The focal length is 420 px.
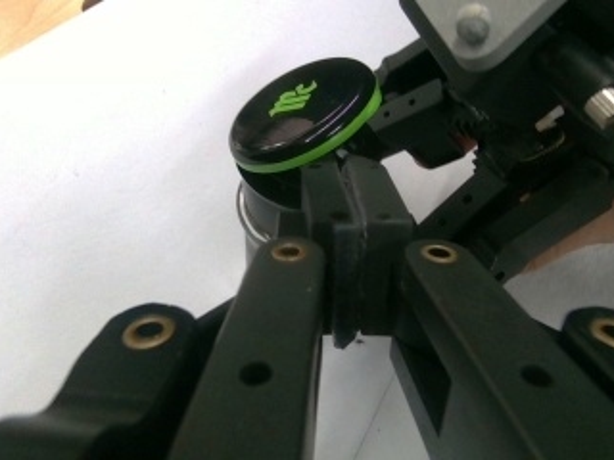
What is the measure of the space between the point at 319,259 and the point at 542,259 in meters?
0.097

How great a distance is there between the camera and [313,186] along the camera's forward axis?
9.8 cm

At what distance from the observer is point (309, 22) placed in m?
0.318

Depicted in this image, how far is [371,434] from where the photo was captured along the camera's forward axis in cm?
17.3

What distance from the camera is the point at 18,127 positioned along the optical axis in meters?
0.239

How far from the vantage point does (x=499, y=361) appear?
5.4 cm

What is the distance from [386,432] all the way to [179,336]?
142mm

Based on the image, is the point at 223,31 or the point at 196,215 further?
the point at 223,31

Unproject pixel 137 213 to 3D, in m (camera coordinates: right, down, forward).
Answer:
(-0.088, -0.008, 0.217)

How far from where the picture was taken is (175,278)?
201 millimetres

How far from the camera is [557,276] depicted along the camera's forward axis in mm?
221

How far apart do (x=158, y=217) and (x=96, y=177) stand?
0.144 ft

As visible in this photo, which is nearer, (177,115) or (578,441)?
(578,441)

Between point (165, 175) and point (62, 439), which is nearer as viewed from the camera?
point (62, 439)

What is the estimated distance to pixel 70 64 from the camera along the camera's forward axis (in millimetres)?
270

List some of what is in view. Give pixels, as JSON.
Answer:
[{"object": "lid", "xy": [306, 114]}]

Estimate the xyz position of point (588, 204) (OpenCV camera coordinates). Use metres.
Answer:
(0.074, -0.007, 0.108)
